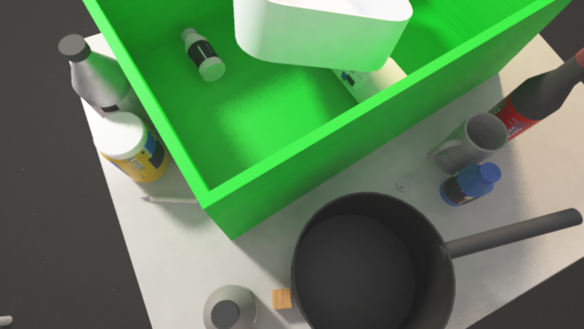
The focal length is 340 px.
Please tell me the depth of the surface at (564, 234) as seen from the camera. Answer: 0.556 m
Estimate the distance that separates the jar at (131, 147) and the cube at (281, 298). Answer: 0.293 m
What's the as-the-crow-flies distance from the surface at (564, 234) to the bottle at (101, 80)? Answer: 0.736 m
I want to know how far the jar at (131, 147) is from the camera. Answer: 0.452 m
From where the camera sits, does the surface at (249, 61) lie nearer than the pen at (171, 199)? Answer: nope
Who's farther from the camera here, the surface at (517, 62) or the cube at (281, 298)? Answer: the surface at (517, 62)
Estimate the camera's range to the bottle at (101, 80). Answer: 0.428 m
